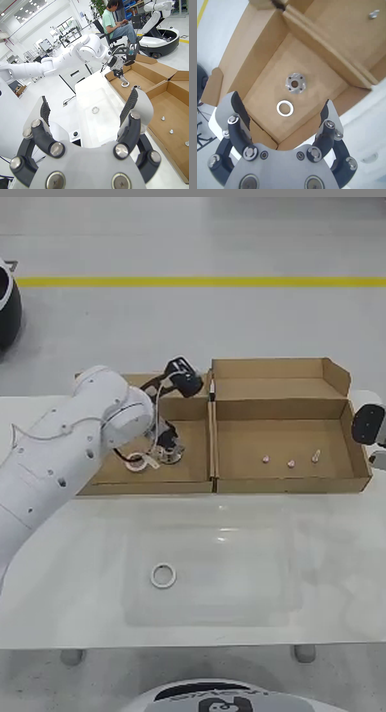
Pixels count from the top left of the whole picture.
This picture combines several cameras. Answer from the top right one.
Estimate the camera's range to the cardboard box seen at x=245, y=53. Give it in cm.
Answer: 18.9cm.
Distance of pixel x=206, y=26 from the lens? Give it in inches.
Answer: 38.6in.
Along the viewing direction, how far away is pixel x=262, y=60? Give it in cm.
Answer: 22.7cm.
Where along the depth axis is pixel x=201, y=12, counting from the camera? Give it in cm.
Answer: 93.7cm.
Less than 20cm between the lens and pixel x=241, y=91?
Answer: No.
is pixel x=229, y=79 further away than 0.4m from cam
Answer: No.
